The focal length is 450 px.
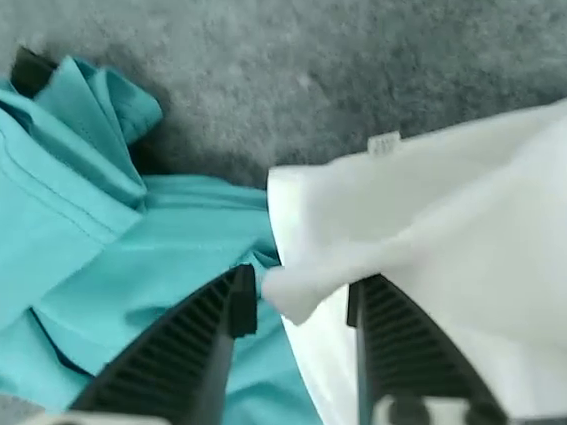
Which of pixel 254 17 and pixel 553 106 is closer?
pixel 553 106

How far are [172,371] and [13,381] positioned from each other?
0.164 meters

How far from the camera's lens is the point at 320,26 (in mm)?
222

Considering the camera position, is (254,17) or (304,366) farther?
(254,17)

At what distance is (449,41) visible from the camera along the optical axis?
0.211m

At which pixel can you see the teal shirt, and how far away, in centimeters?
(65,222), 17.9 centimeters

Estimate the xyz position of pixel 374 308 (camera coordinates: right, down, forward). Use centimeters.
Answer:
(2.2, 2.3, 11.0)

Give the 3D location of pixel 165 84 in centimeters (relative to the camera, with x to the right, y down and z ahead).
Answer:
(-6.2, -6.7, 23.7)

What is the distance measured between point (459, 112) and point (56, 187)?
0.178 meters

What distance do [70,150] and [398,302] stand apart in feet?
0.461

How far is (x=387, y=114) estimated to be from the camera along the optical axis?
21.7cm

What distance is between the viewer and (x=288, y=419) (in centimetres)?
20.2

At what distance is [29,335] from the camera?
0.629 ft

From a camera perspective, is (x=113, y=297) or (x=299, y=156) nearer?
(x=113, y=297)

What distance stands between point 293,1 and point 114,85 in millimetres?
98

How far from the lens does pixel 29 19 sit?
250 mm

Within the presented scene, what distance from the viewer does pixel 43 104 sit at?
0.202 metres

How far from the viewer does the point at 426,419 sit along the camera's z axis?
0.243 feet
